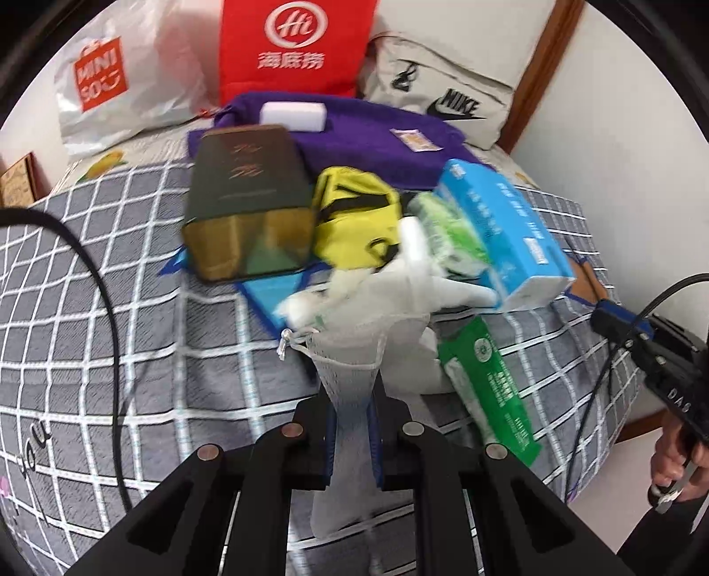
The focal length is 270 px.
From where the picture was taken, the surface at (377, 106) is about 350 mm away.
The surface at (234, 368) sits 144 mm from the camera.
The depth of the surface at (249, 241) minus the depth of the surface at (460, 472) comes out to 89 mm.
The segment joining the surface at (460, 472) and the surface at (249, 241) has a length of 153 mm.
